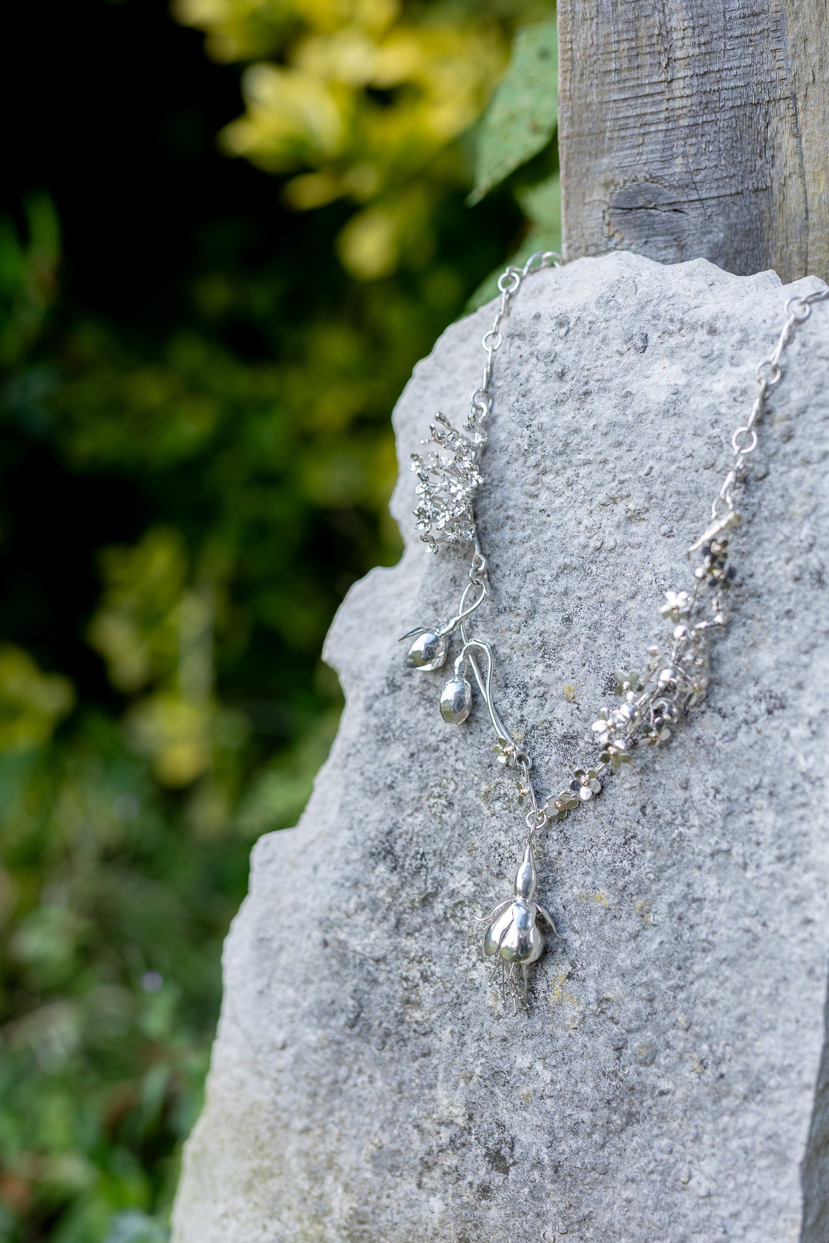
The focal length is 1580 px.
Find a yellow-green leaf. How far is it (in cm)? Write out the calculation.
Location: (519, 109)
Endpoints: (477, 201), (554, 17)
Size in the image = sqrt((554 - 477)**2 + (201 - 17)**2) = 199 px
Real size ~ 5.9 cm
Depth = focal length * real size / size in the image = 1580 * 5.9 / 199 = 46.8 cm
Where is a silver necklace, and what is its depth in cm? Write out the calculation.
Location: (637, 686)
Endpoints: (513, 1009), (556, 257)
Size in the image = sqrt((556 - 513)**2 + (1009 - 257)**2) = 753 px
Real size ~ 17.8 cm
Depth = focal length * real size / size in the image = 1580 * 17.8 / 753 = 37.3 cm
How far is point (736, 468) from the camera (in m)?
0.360
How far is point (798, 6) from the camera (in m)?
0.387
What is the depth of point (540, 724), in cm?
38.7
